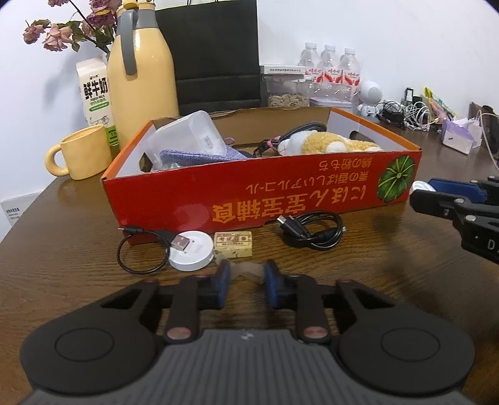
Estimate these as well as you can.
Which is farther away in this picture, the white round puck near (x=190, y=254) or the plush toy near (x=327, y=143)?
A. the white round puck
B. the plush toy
B.
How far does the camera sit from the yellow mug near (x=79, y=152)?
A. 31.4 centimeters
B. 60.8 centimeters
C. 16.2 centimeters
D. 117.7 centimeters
A.
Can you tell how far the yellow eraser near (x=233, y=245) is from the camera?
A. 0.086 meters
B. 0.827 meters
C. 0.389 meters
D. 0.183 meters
D.
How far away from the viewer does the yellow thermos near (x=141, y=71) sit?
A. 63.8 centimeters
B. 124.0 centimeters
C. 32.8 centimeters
C.
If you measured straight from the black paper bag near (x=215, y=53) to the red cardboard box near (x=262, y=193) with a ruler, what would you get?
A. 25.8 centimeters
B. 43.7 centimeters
B.
